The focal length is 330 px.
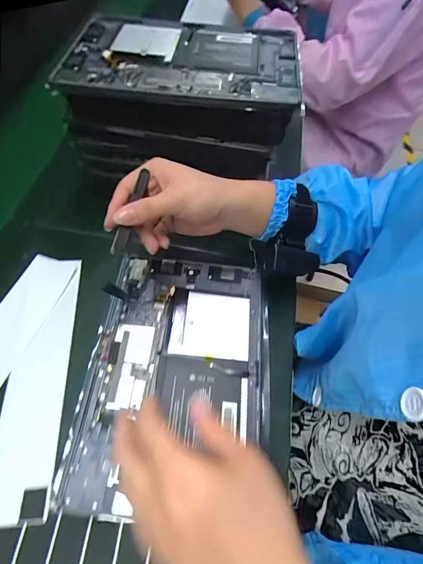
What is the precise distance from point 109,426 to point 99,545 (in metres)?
0.095

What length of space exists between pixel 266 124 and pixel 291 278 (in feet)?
0.556

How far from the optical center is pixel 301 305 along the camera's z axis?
767 millimetres

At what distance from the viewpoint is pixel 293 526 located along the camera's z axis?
0.578ft

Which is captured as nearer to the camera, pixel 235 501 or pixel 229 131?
pixel 235 501

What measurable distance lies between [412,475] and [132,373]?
238 millimetres

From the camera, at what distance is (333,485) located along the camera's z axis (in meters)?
0.288

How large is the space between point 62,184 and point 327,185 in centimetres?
36.1

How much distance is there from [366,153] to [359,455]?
798mm

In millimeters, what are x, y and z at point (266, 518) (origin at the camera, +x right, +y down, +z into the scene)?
(29, 125, 176)

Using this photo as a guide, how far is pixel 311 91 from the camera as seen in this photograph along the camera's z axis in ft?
1.978

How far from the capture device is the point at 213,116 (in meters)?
0.340

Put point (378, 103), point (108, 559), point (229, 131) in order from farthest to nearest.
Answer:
point (378, 103) > point (229, 131) > point (108, 559)

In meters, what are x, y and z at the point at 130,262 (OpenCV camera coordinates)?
(-0.096, -0.023, 0.392)

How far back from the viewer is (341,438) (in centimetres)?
28.7

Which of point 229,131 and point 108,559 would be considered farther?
point 229,131

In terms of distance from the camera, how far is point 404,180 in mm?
346

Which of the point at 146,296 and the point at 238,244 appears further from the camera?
the point at 238,244

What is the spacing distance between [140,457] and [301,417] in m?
0.206

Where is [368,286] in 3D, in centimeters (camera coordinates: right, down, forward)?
(11.4, 0.4, 24.1)

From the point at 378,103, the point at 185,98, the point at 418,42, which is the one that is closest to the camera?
the point at 185,98

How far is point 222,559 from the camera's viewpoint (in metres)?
0.164

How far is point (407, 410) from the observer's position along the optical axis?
0.204 meters
